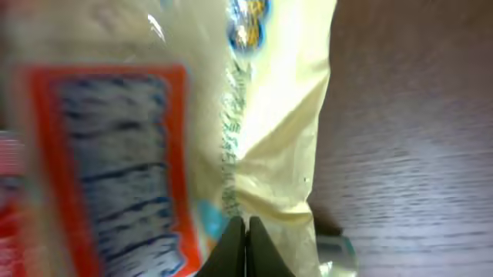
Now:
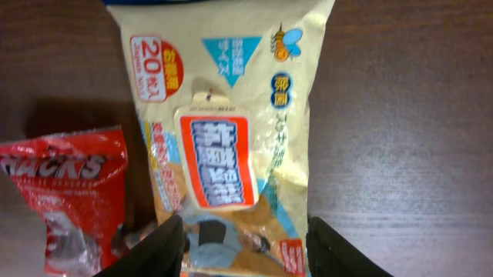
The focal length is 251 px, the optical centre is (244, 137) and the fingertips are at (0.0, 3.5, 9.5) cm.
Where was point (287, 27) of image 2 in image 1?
out of view
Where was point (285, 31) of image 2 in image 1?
out of view
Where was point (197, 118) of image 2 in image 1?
[69, 74]
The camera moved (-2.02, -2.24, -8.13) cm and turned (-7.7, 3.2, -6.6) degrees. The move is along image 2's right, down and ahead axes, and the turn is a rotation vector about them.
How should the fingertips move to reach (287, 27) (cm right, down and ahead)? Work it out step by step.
In image 1: out of view, so can't triangulate
Depth by eye ≈ 12.7 cm
Right of the camera = (x − centre x) × depth ÷ focal length = (287 − 244) × 12.7 ÷ 251 = 2.2 cm
Down from the camera = (y − centre y) × depth ÷ focal length = (27 − 137) × 12.7 ÷ 251 = -5.6 cm
Offset = (right, down, depth) − fingertips = (2.2, -5.6, 12.7) − (0.0, 3.5, 9.5) = (2.2, -9.1, 3.2) cm
Is that point where the fingertips would close? no
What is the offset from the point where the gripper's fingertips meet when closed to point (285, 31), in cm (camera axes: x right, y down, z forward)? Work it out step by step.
In image 1: out of view, so can't triangulate
Depth by eye ≈ 12.8 cm
Right of the camera = (x − centre x) × depth ÷ focal length = (285 − 244) × 12.8 ÷ 251 = 2.1 cm
Down from the camera = (y − centre y) × depth ÷ focal length = (31 − 137) × 12.8 ÷ 251 = -5.4 cm
Offset = (right, down, depth) − fingertips = (2.1, -5.4, 12.8) − (0.0, 3.5, 9.5) = (2.1, -8.9, 3.3) cm
Is that point where the fingertips would close? no
